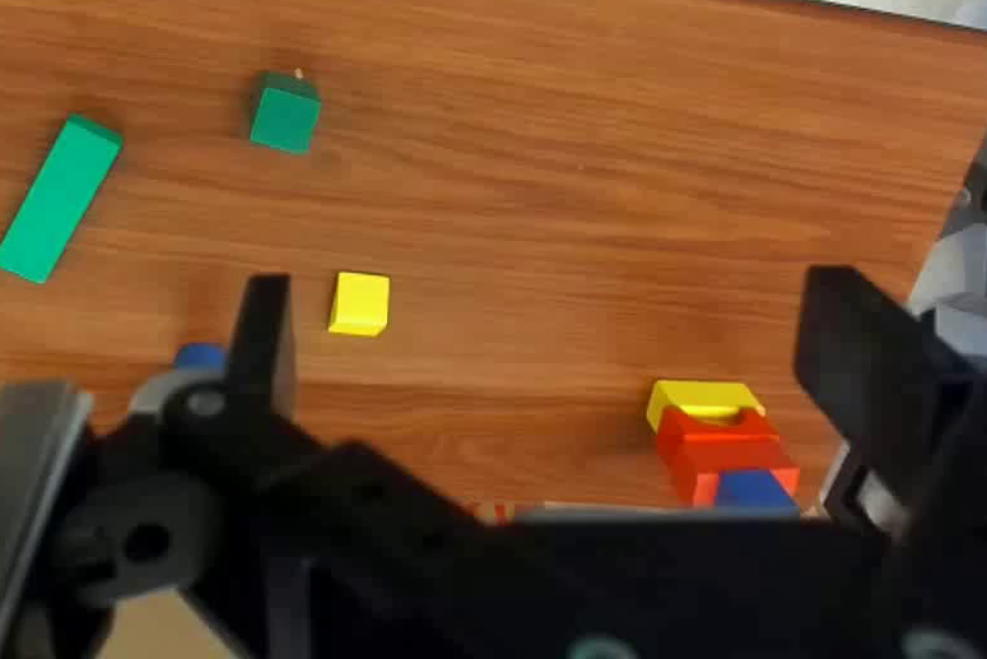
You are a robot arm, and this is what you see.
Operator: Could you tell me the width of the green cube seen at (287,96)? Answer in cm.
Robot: 3.1 cm.
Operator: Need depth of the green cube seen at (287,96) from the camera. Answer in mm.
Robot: 453 mm.
